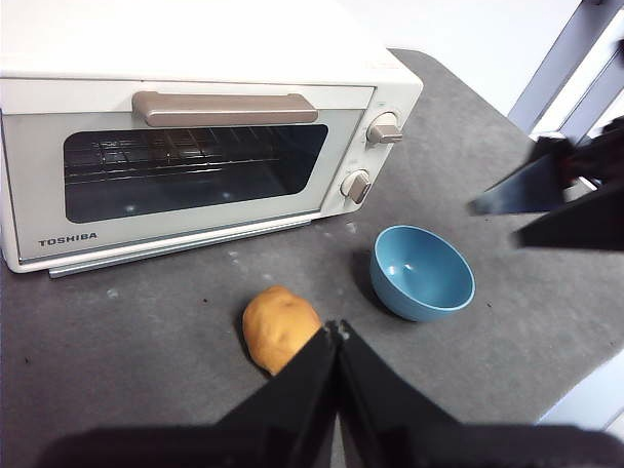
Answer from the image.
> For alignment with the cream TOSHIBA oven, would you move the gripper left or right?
left
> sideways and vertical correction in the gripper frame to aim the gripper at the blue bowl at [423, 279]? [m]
right by 0.103 m, down by 0.166 m
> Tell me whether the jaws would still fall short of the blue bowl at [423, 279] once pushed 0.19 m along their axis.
yes
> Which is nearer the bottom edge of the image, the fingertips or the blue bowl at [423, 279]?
the fingertips
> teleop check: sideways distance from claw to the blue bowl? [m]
right by 0.103 m
